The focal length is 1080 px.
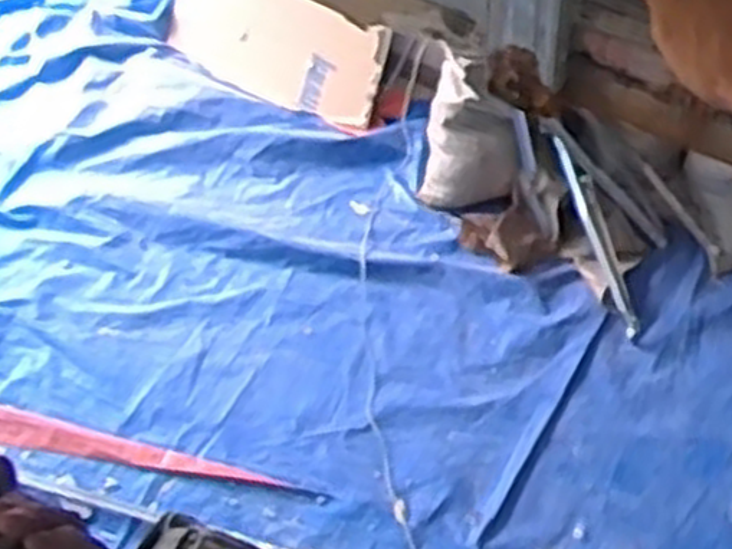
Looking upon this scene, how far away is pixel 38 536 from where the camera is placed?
1.853 feet

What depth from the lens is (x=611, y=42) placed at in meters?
0.669

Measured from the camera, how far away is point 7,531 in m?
0.562

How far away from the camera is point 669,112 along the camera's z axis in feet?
2.235

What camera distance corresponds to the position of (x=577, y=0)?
0.665 metres

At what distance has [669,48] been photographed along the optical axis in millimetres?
598

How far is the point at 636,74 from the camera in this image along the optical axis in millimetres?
671

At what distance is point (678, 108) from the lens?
0.677 metres

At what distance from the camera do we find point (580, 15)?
0.669 metres
